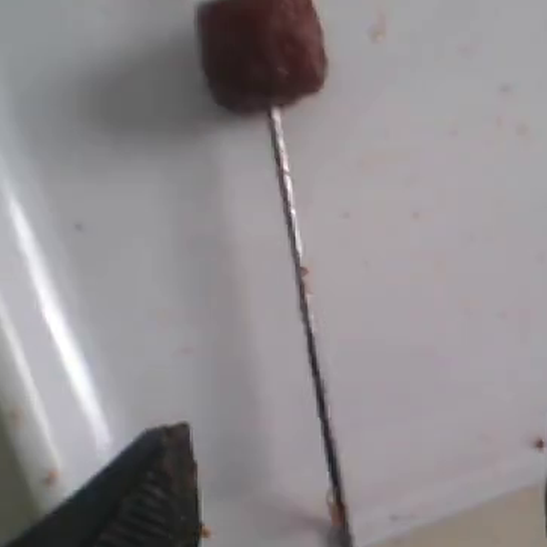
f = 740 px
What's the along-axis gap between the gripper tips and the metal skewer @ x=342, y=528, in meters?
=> 0.026 meters
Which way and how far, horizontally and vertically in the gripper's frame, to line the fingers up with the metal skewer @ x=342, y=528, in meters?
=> left: 0.005 meters, down: 0.032 meters
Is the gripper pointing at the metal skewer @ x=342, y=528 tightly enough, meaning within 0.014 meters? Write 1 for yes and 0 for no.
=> 0
